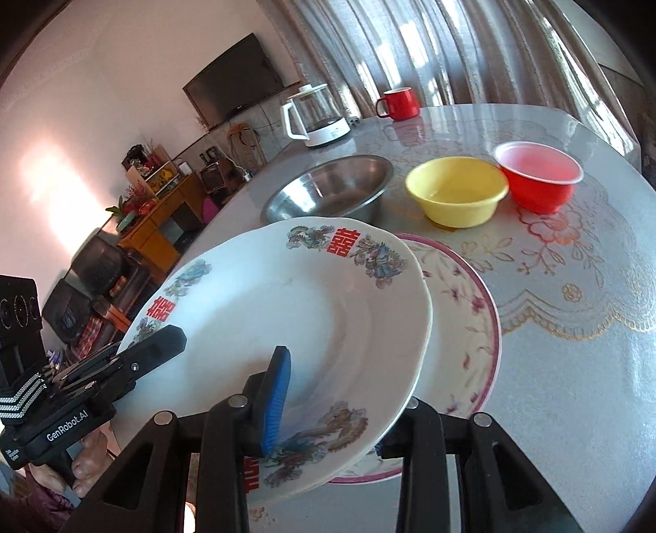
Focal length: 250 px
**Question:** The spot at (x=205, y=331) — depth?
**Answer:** 17.2 cm.

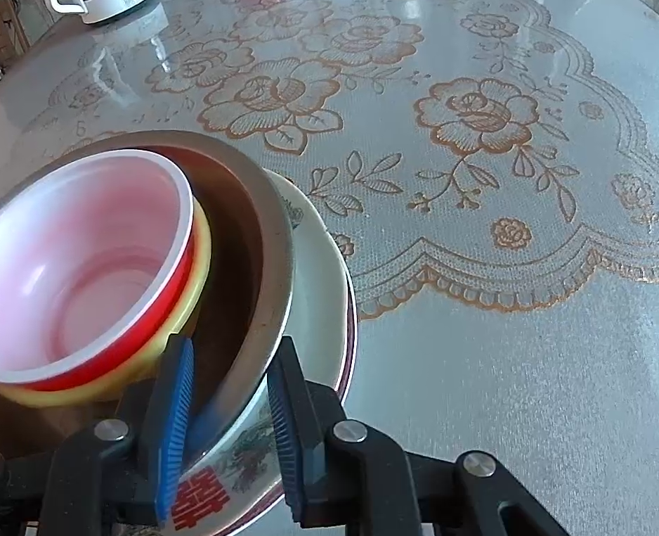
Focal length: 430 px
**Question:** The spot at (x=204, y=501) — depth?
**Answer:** 11.9 cm.

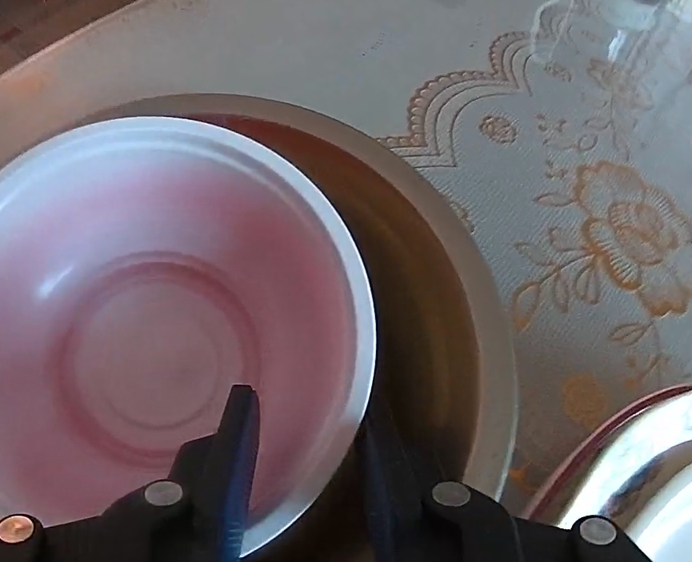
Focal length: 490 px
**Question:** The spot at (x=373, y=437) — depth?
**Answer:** 8.9 cm.

